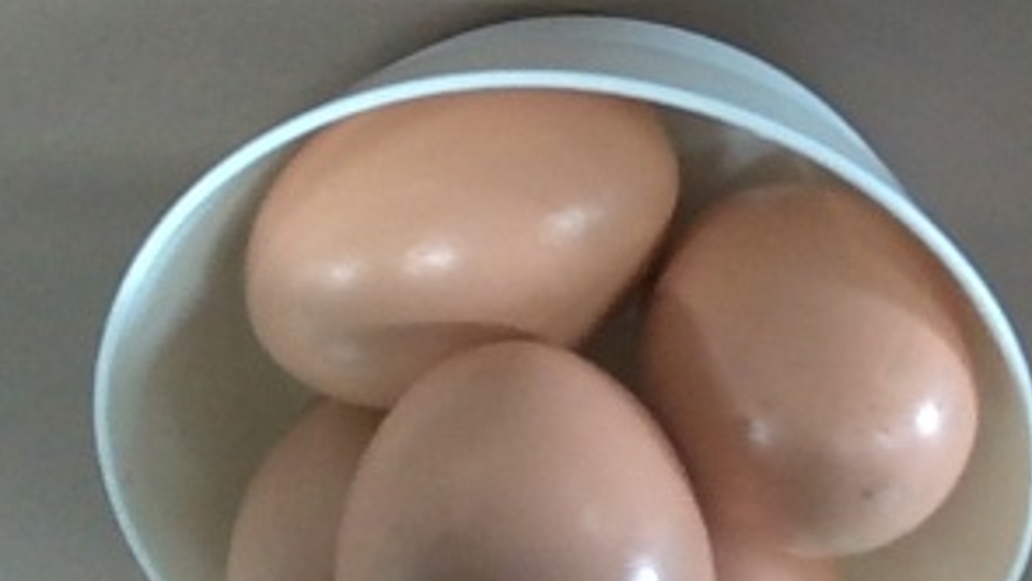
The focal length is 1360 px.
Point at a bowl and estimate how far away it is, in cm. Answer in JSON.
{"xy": [190, 400], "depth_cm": 18.5}
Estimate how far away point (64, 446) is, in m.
0.23
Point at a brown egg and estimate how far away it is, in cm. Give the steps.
Location: (439, 225)
Endpoints: (245, 301), (678, 162)
Size in the image = √((678 − 245)² + (301 − 162)²) = 455 px
True size ≈ 5.8 cm
Depth = focal length × true size / size in the image = 1360 × 5.8 / 455 = 17.3 cm
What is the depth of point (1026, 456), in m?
0.17
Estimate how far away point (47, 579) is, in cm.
24.6
